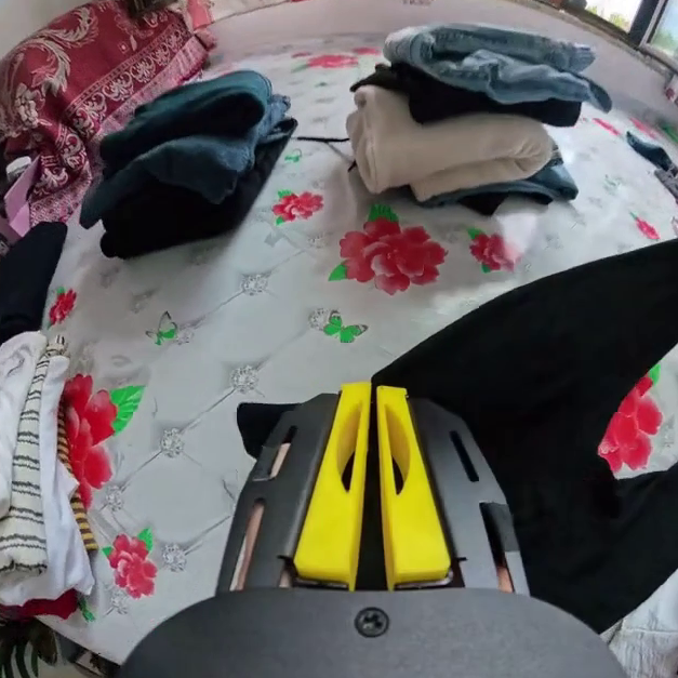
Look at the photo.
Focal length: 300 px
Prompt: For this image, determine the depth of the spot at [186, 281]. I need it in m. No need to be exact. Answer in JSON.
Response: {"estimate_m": 0.40}

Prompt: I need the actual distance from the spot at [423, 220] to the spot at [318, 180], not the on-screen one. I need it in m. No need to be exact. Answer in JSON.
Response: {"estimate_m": 0.19}

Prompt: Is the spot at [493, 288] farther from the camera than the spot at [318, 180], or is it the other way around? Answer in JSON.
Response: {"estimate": "spot at [318, 180]"}

